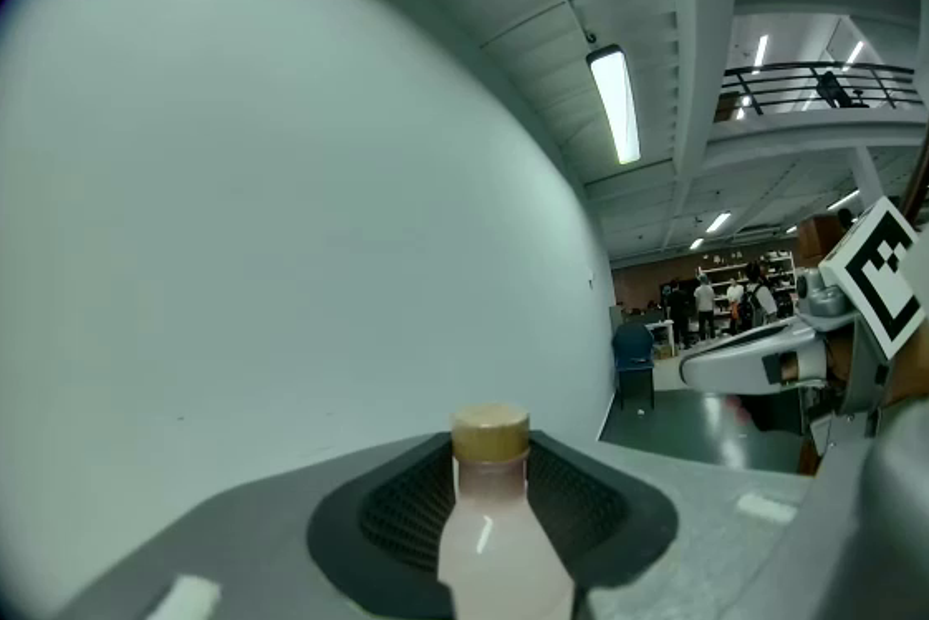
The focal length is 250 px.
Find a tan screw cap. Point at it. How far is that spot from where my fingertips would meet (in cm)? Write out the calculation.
Where the fingertips would meet: pixel (501, 424), depth ≈ 11.0 cm
Tan screw cap: pixel (487, 431), depth ≈ 8.9 cm
Ahead = object depth − fingertip depth = 8.9 − 11.0 = -2.1 cm
Right of the fingertips ≈ -0.7 cm
Down from the fingertips ≈ -0.7 cm
Total distance = √(ahead² + right² + down²) = √((-2.1)² + (-0.7)² + (-0.7)²) = 2.3 cm
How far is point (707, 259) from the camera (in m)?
3.613
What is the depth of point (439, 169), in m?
0.617
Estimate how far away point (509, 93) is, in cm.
121.2
